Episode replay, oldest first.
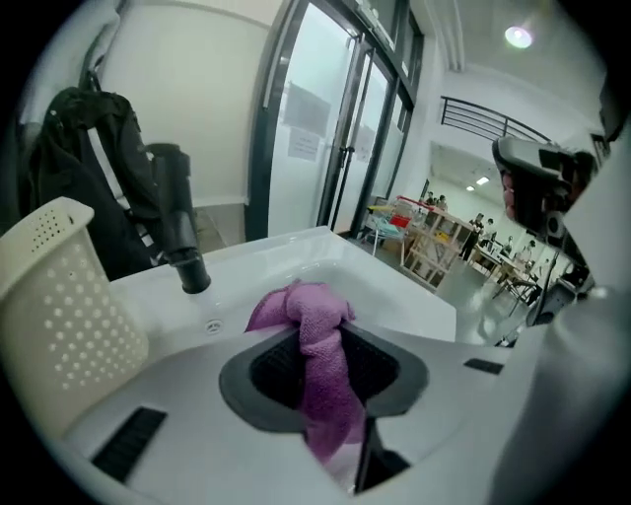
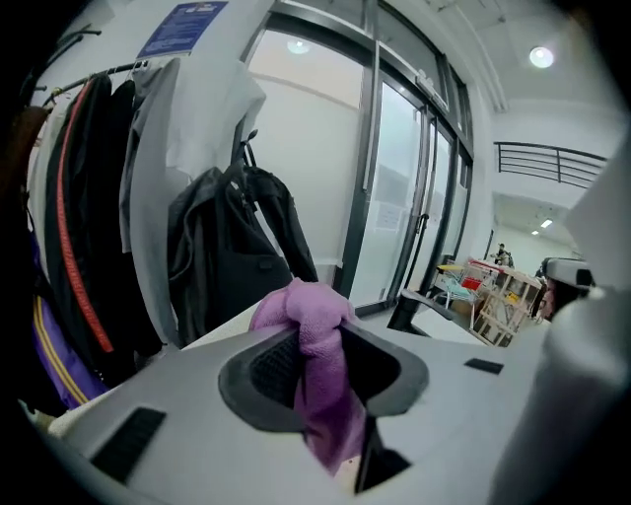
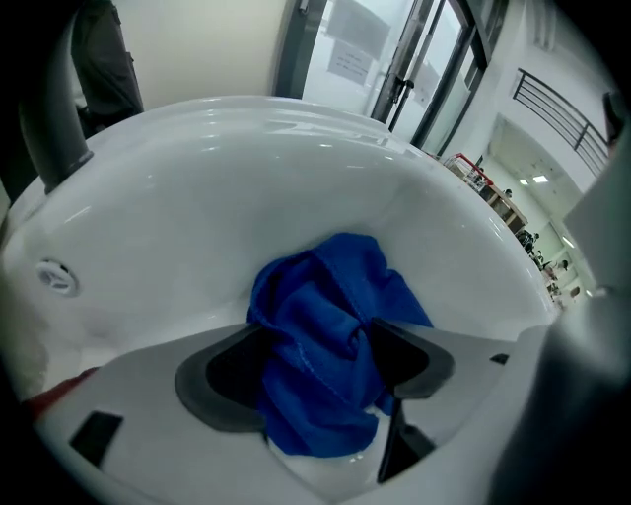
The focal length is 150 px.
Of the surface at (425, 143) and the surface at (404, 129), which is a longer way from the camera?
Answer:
The surface at (425, 143)
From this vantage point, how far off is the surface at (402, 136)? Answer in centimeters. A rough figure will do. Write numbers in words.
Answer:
One hundred nineteen centimetres
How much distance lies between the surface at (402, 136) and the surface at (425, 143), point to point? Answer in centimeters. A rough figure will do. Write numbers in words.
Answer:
Sixty-two centimetres
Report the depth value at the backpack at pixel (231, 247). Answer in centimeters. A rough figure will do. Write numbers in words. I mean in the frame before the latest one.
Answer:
Twenty-six centimetres
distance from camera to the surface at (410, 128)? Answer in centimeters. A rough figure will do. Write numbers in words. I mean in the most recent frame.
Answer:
One hundred fourteen centimetres
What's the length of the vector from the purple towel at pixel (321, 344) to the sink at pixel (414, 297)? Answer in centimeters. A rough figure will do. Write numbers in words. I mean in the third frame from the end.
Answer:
Twenty-seven centimetres
